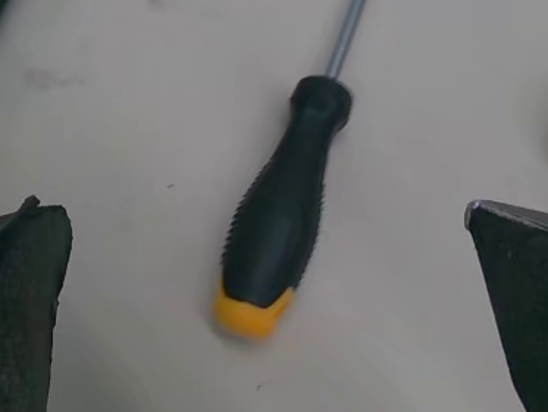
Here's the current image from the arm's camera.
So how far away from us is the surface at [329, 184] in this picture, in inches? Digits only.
7.7
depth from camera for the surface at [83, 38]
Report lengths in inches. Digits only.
8.7
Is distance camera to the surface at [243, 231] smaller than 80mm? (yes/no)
No.
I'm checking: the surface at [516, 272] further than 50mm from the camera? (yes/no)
Yes.
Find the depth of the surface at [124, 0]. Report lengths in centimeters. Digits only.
22.8
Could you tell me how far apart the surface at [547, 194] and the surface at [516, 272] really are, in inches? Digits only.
4.7
